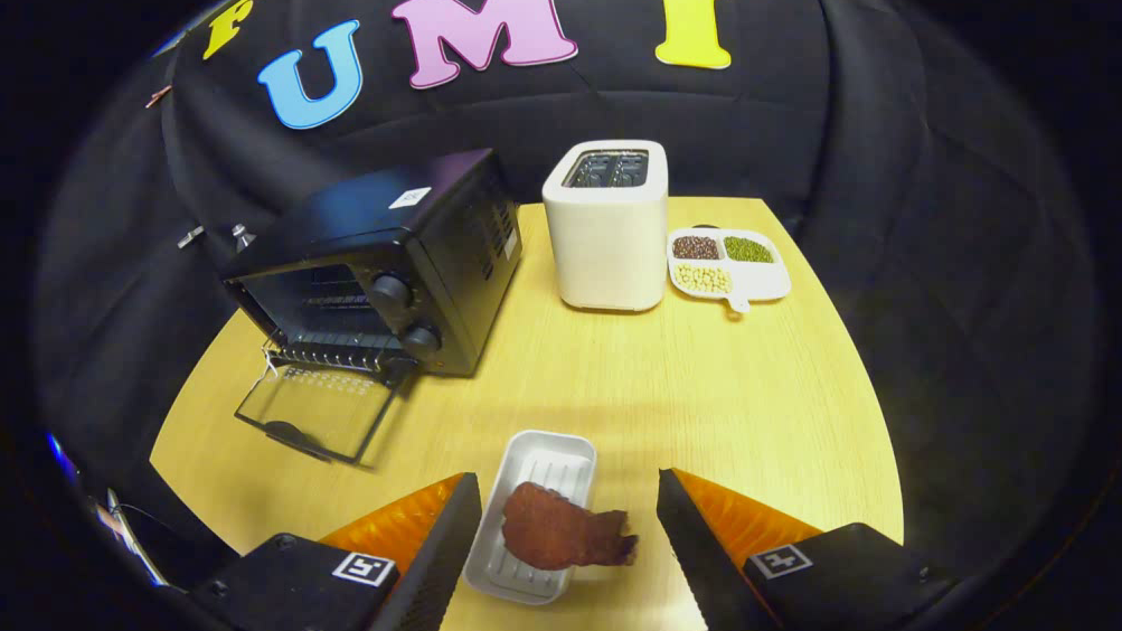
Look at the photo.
i wonder if the white pop-up toaster is wider than 5 cm
Answer: yes
The toaster oven and the white pop-up toaster: which is further from the camera?
Answer: The white pop-up toaster is the more distant one.
Estimate how far the toaster oven near column 374, row 271 lies from the white ribbed tray near column 535, row 473 in the physical scene.
Answer: It's about 22.9 cm.
Measure the straight-line distance from the wooden table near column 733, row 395 to the white pop-up toaster near column 609, row 232.
Answer: About 20.9 cm, straight-line.
